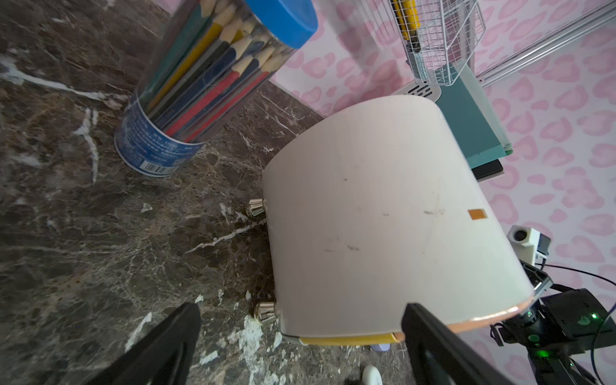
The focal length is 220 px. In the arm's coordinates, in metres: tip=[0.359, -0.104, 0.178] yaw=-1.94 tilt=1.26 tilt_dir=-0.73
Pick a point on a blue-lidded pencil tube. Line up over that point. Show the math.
Blue-lidded pencil tube: at (227, 42)
Where the gripper would land: (158, 337)
Error right in the picture: about -0.068 m, ignoring height (the point only appears right of the landing spot because of the viewpoint)
Error up in the picture: about 0.130 m
Picture right, in the arm's axes = (cos(yaw), sin(yaw)) = (cos(-1.94), sin(-1.94)) = (-0.361, -0.933)
Picture up, in the arm's axes = (-sin(yaw), cos(yaw)) = (0.933, -0.361)
Move = error right * picture right + error up * picture up = -0.068 * (-0.361, -0.933) + 0.130 * (0.933, -0.361) = (0.146, 0.017) m
Goal = tip + move = (0.359, -0.104) + (0.146, 0.017) = (0.505, -0.087) m
Length of the move = sqrt(0.146^2 + 0.017^2) = 0.147 m
Already lined up (within 0.02 m)? 0.147 >= 0.02, so no
